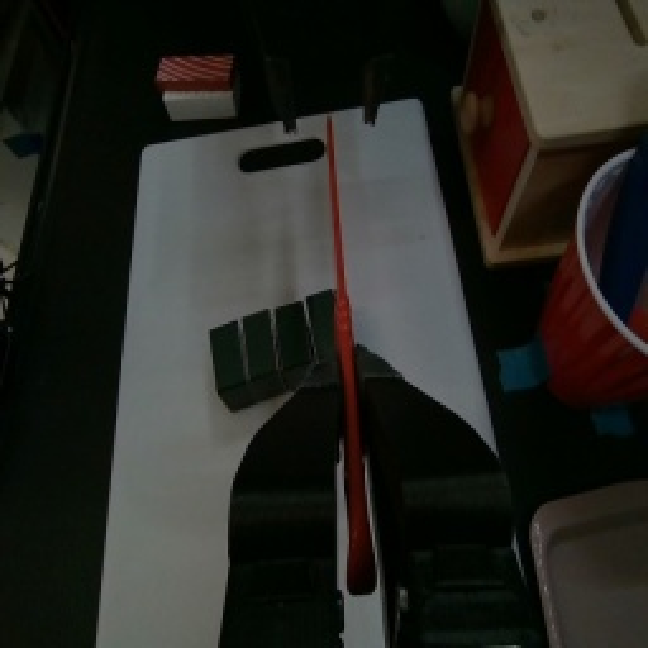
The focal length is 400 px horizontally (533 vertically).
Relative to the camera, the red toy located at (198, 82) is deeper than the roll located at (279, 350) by 0.11 m.
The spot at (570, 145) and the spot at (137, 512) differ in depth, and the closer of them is the spot at (570, 145).
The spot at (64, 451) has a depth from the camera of 0.28 m.
